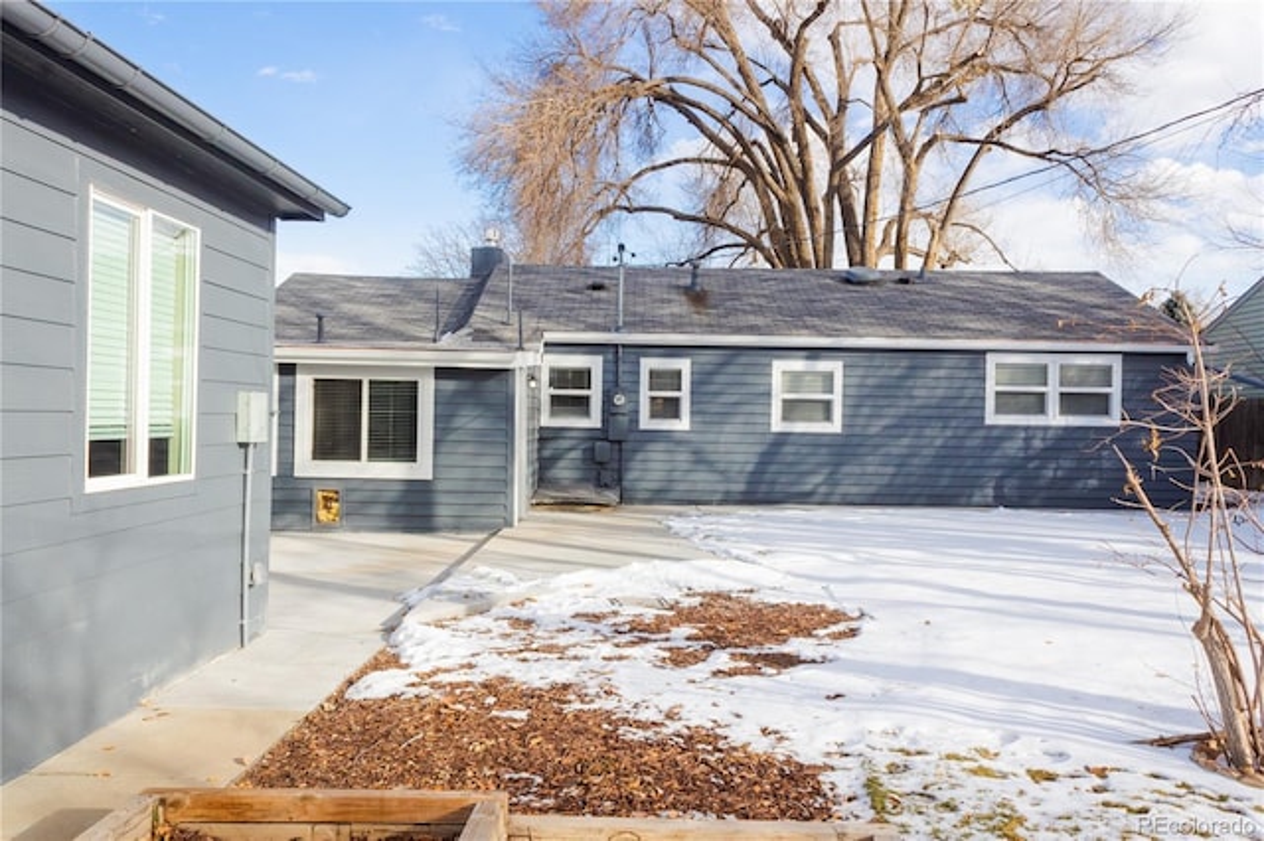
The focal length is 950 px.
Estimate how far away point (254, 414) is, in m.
5.504
